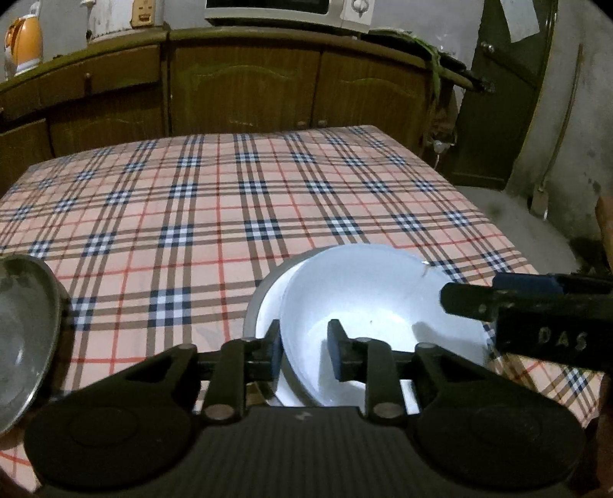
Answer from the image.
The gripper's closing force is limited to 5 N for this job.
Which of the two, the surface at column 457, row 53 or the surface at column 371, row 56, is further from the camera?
The surface at column 457, row 53

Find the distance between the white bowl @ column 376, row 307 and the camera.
198 millimetres

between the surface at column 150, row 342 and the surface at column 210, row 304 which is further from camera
The surface at column 210, row 304

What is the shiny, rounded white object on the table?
It is a white bowl.

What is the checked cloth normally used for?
Covering a table

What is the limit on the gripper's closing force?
5 N

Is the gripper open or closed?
The gripper is open.

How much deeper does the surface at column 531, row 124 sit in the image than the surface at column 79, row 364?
1302 millimetres

